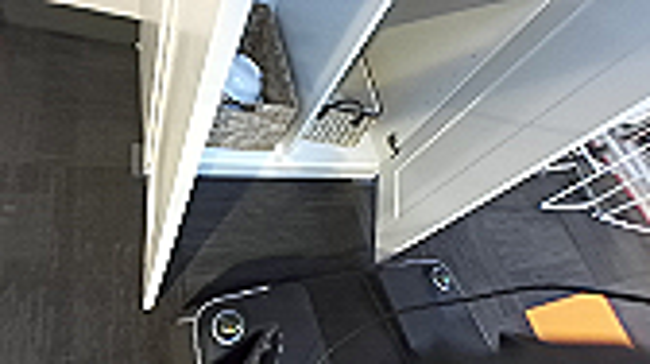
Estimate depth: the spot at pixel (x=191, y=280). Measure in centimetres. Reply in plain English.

The distance from the camera to the spot at pixel (x=191, y=280) is 87.8 centimetres.

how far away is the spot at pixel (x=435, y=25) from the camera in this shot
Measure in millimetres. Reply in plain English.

The spot at pixel (x=435, y=25) has a depth from the camera of 1040 millimetres.

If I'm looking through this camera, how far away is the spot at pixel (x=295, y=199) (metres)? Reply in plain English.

The depth of the spot at pixel (x=295, y=199) is 1.151 metres.

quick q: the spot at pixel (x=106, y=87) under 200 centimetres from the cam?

yes

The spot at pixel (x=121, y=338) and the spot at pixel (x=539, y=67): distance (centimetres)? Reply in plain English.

The straight-line distance between the spot at pixel (x=121, y=338) and the spot at pixel (x=539, y=67) is 106.8 centimetres.

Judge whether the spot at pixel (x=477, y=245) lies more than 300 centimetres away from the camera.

no

